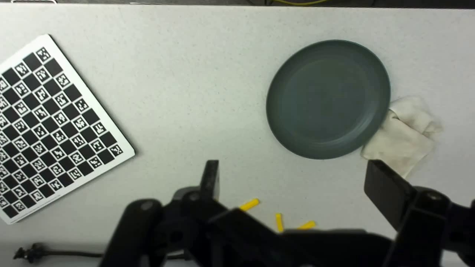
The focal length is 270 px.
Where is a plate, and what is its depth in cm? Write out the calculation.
Pixel: (328, 95)
Edge pixels: (270, 128), (385, 70)
Span in the image = √((385 − 270)² + (128 − 70)²) = 129 px
True span ≈ 25.7 cm
Depth = focal length × true span ÷ span in the image = 270 × 25.7 ÷ 129 = 53.8 cm
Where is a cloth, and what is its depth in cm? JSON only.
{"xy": [401, 143], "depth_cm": 62.3}
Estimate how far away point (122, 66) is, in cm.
57.2
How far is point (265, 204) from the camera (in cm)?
69.9
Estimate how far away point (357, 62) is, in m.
0.555
